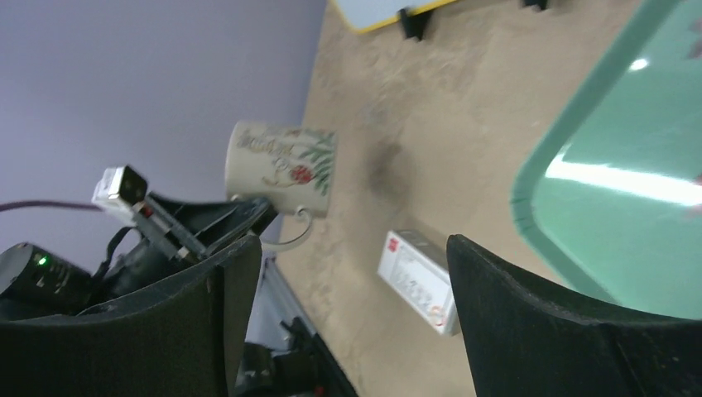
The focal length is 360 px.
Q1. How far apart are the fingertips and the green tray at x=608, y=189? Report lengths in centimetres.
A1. The green tray at x=608, y=189 is located 19.7 centimetres from the end effector's fingertips.

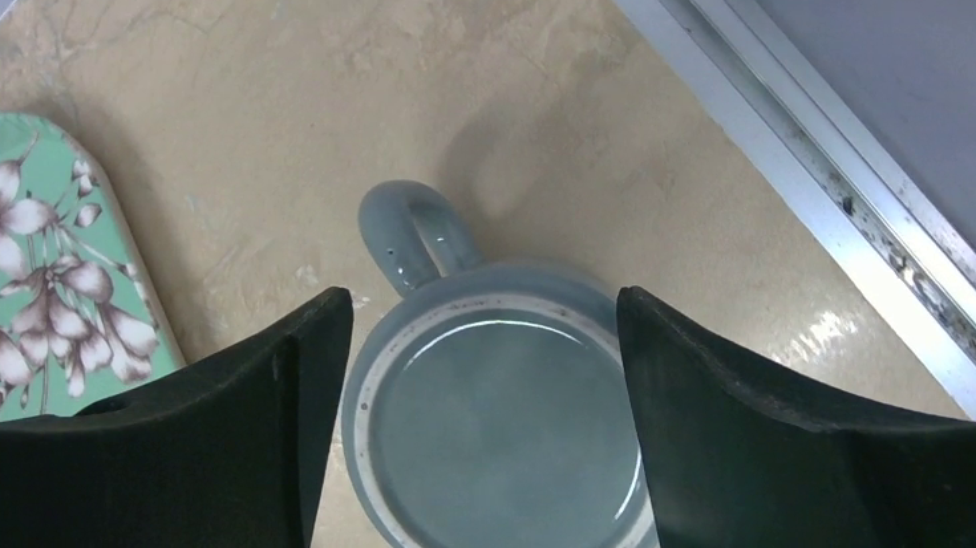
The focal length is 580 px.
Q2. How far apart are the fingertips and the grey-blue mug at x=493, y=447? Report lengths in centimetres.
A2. The grey-blue mug at x=493, y=447 is located 4.9 centimetres from the end effector's fingertips.

